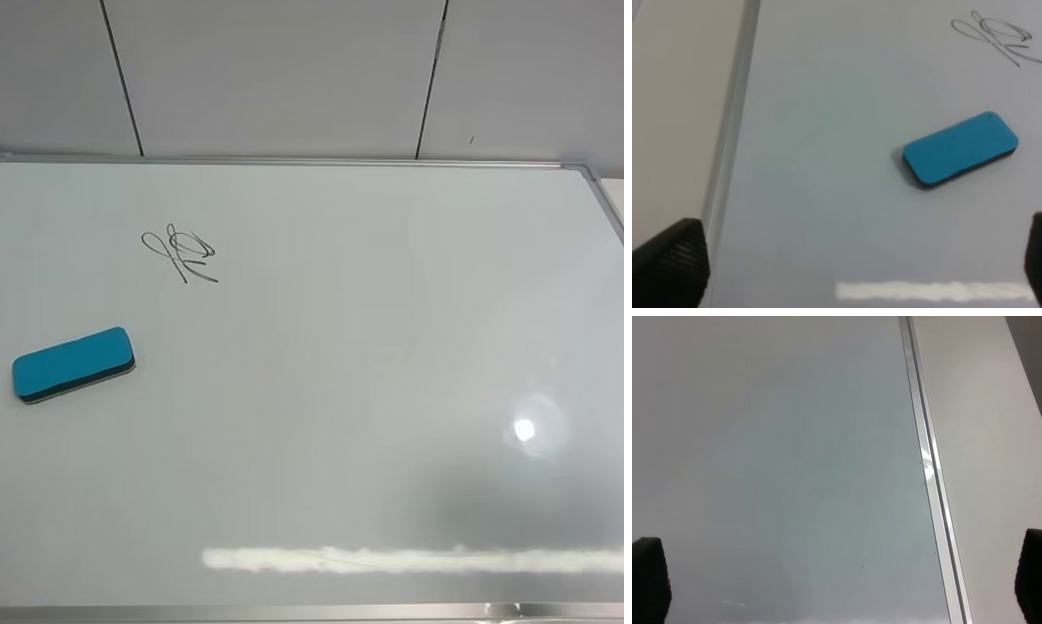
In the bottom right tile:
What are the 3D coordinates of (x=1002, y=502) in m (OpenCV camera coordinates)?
(0.158, 0.031, 0.405)

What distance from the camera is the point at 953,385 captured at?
1.610 ft

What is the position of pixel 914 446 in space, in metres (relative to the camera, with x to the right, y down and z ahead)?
(0.079, -0.025, 0.429)

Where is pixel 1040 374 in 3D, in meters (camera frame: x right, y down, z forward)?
(0.358, -0.169, 0.750)

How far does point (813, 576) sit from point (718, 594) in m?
0.076

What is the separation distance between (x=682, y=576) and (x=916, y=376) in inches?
12.82

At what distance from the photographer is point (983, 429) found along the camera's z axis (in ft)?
1.490

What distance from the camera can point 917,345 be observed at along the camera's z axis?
52.0 centimetres

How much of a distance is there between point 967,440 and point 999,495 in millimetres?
68

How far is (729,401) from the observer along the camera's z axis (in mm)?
454

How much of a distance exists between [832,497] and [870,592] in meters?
0.093

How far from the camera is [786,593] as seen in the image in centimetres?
34.0

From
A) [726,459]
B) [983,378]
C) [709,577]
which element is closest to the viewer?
[709,577]

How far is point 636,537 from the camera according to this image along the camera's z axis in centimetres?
35.7

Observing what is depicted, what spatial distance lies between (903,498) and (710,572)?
0.600 ft

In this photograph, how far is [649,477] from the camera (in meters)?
0.393

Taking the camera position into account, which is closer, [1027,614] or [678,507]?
[1027,614]

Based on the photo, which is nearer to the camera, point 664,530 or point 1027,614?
point 1027,614

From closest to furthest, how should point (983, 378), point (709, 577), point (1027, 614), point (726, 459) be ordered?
point (1027, 614), point (709, 577), point (726, 459), point (983, 378)

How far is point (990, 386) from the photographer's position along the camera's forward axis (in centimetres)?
49.2

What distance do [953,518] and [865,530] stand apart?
3.42 inches

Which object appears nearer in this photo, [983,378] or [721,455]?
[721,455]

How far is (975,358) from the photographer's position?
0.519 m
